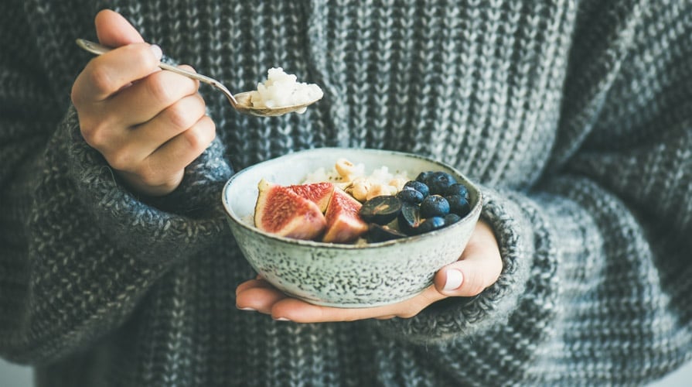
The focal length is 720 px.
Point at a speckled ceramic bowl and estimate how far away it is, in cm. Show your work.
Location: (338, 259)
Edges: (229, 220), (461, 252)
Apparent size = sqrt((461 - 229)^2 + (252 - 220)^2) = 234 px
Real size: about 12.6 cm
Depth = focal length * real size / apparent size = 720 * 12.6 / 234 = 38.8 cm
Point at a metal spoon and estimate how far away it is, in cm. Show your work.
Location: (234, 99)
Edges: (76, 41), (301, 108)
Apparent size = sqrt((301 - 76)^2 + (108 - 41)^2) = 235 px
Real size: about 14.1 cm
Depth = focal length * real size / apparent size = 720 * 14.1 / 235 = 43.2 cm
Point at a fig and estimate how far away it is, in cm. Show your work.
Location: (287, 213)
Edges: (257, 198), (323, 231)
Apparent size = sqrt((323 - 257)^2 + (231 - 198)^2) = 74 px
Real size: about 4.1 cm
Depth = focal length * real size / apparent size = 720 * 4.1 / 74 = 39.9 cm
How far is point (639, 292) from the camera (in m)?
0.572
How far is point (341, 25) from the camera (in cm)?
53.1
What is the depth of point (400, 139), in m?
0.559
